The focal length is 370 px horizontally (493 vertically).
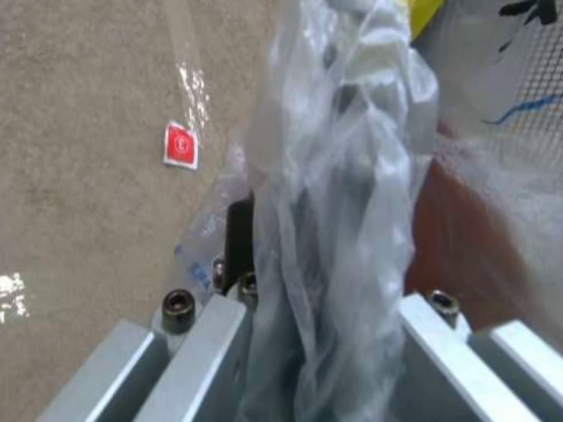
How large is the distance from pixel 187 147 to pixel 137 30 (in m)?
0.169

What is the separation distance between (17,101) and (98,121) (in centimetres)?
10.0

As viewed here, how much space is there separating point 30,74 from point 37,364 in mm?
285

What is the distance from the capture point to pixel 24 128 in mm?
443

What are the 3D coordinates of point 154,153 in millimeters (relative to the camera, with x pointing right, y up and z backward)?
(-173, 59, -499)

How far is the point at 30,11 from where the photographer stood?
0.495m

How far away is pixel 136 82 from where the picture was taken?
1.715 feet

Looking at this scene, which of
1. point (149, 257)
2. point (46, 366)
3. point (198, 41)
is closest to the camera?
point (46, 366)

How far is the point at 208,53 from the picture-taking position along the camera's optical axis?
1.929 ft

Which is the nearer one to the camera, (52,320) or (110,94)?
(52,320)

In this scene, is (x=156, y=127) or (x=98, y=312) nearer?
(x=98, y=312)

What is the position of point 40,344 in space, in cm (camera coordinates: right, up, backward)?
(-25.6, -10.7, -38.0)

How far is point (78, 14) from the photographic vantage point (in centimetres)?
52.2

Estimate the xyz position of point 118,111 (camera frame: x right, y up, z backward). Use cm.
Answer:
(-22.4, 10.3, -49.7)

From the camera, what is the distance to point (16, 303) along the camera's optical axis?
0.383 meters

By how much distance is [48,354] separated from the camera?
0.380 m

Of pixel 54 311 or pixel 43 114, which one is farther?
pixel 43 114

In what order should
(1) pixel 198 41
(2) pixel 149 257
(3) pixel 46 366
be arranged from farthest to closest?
1. (1) pixel 198 41
2. (2) pixel 149 257
3. (3) pixel 46 366

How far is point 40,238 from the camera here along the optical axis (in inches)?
16.18

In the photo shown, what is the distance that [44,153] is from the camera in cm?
44.3

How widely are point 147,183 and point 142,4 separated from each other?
24.1cm

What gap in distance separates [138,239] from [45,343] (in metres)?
0.131

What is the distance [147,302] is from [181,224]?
87 mm
